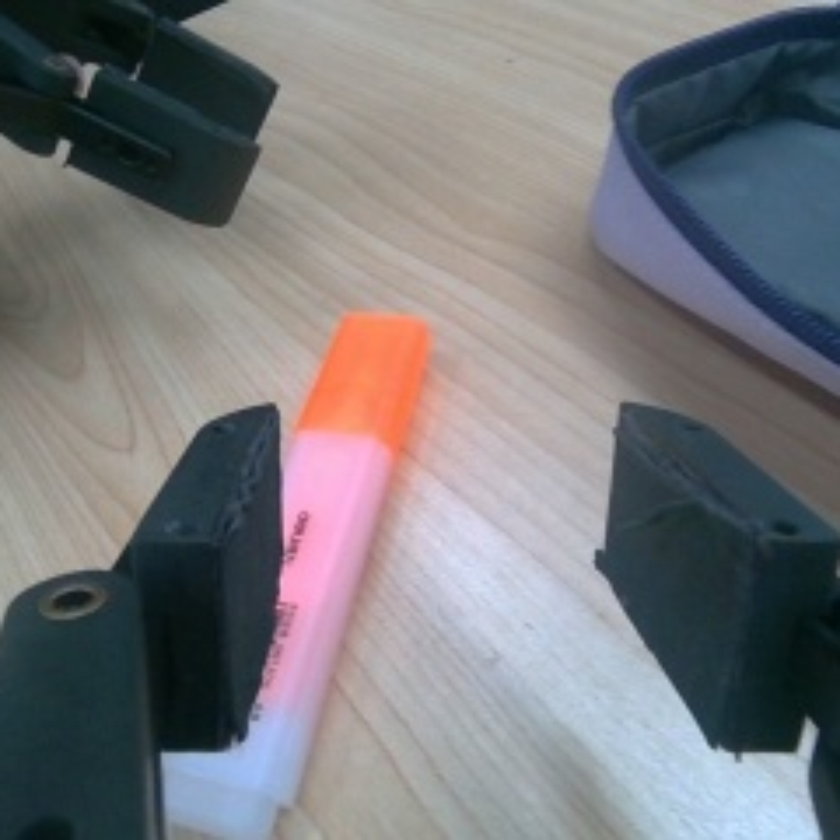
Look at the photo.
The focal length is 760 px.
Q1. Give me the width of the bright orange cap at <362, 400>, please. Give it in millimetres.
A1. 24 millimeters

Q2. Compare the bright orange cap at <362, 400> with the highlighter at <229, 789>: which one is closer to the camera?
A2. The highlighter

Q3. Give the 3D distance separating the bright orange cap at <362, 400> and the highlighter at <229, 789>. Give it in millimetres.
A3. 85 millimeters

